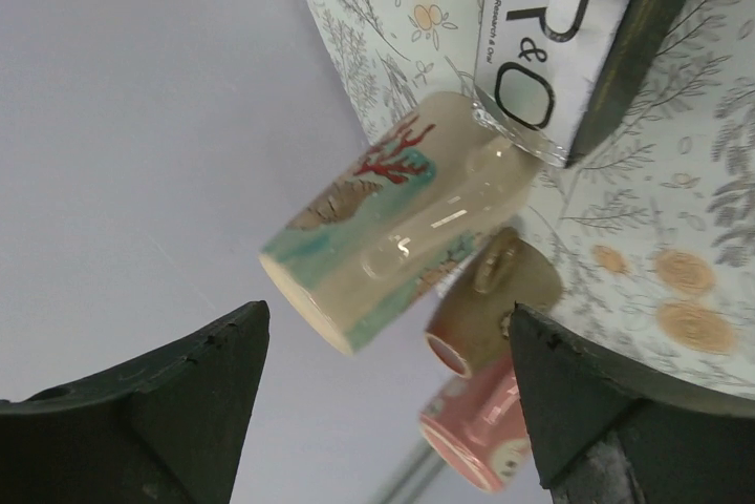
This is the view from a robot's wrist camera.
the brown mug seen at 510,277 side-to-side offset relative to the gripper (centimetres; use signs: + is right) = 7.7
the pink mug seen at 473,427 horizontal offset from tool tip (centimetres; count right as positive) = 6.1
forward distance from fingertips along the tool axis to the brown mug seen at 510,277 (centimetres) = 9.4
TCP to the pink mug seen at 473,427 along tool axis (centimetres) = 3.5
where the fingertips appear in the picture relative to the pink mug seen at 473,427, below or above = above
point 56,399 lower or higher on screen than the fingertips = lower
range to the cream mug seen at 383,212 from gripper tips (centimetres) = 8.1
